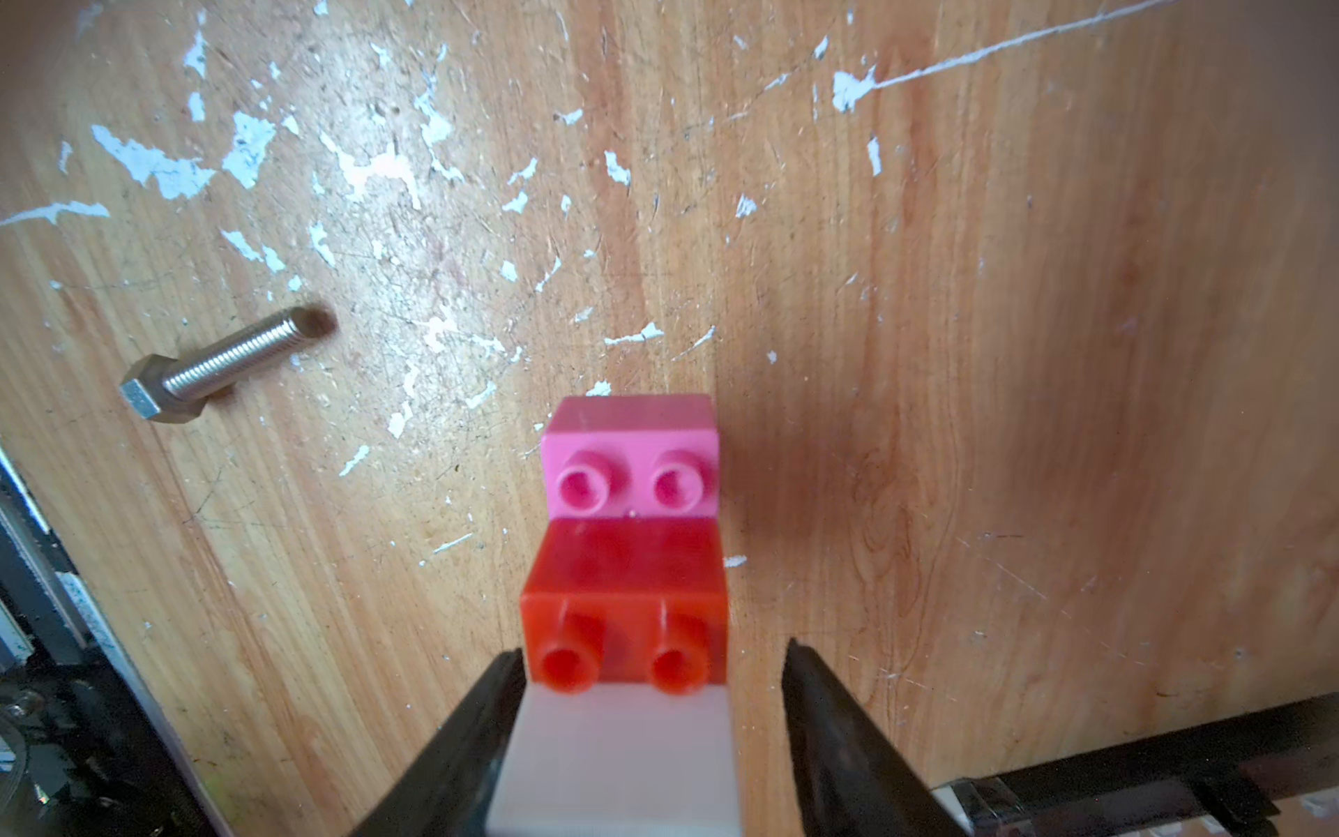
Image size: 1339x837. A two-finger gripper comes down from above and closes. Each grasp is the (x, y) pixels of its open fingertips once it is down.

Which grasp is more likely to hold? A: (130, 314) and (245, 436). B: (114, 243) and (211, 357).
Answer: A

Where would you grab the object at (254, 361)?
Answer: [[204, 308], [277, 401]]

